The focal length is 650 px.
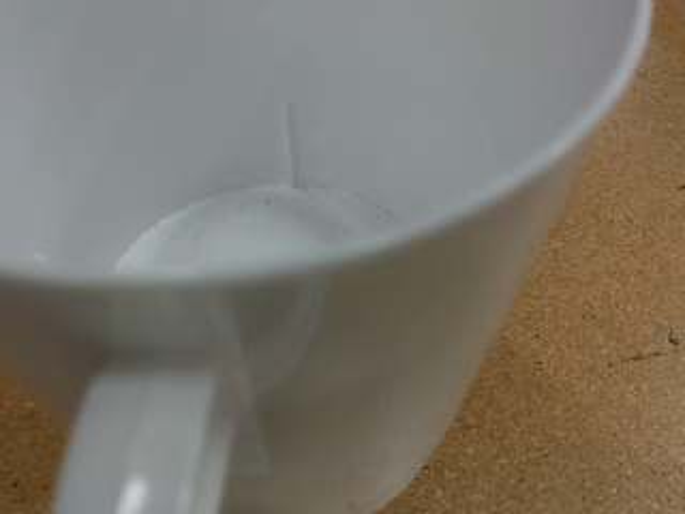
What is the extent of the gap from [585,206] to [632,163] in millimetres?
49

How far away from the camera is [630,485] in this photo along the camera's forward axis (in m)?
0.278

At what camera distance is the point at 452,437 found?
0.293 meters

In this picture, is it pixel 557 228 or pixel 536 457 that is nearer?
pixel 536 457

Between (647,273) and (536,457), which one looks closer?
(536,457)

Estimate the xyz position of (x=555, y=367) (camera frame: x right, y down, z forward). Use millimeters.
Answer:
(97, 53, 314)

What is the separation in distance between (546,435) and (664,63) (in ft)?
0.994

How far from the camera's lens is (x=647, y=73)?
0.455m

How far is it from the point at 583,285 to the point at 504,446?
0.102 metres

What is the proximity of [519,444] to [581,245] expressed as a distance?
0.125 metres

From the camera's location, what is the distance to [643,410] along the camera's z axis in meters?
0.299

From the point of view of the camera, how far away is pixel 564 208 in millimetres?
379

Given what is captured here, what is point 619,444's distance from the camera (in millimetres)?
289

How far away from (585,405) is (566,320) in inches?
1.85

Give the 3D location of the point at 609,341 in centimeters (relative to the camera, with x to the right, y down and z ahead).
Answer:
(12.5, 4.2, 32.3)

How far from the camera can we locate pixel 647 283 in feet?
1.128

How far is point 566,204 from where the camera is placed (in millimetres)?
381

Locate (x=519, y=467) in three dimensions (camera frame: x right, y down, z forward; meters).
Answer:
(0.071, 0.091, 0.284)

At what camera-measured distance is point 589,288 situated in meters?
0.343

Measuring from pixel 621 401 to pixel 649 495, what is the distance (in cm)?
4.3

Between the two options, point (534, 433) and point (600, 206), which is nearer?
point (534, 433)
